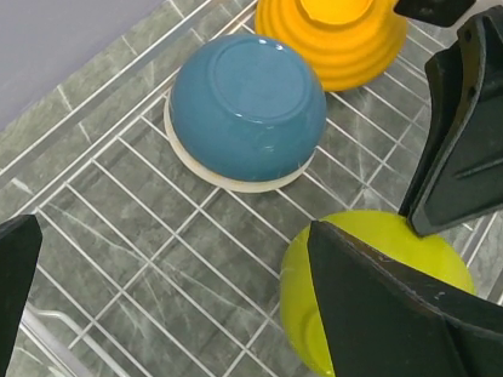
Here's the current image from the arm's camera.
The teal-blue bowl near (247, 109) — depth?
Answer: Around 12.3 in
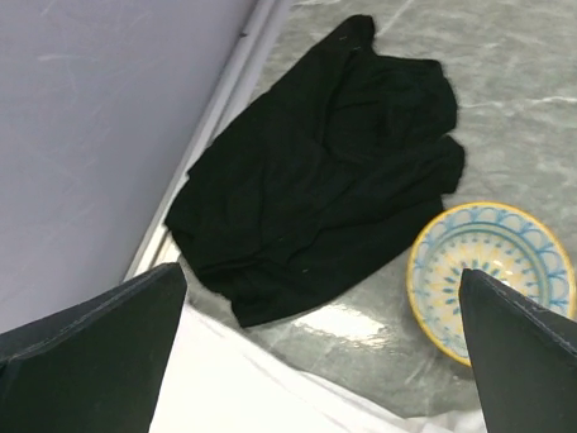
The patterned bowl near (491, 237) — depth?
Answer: Around 15.7 in
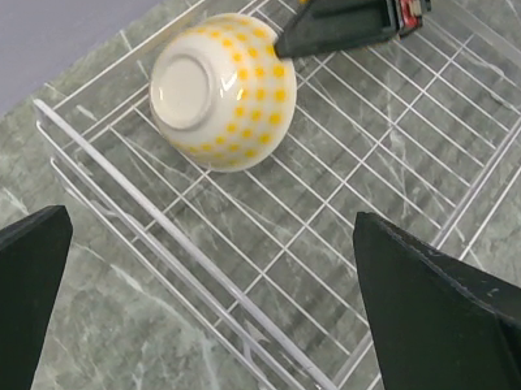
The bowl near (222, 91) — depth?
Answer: Around 13.4 in
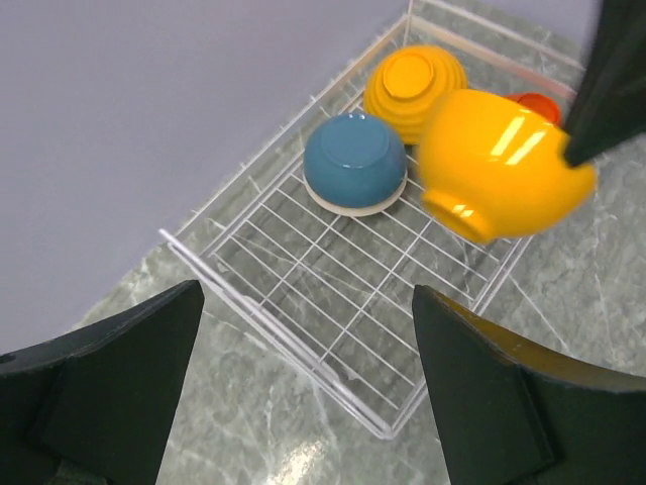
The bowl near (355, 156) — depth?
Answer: Around 16.0 in
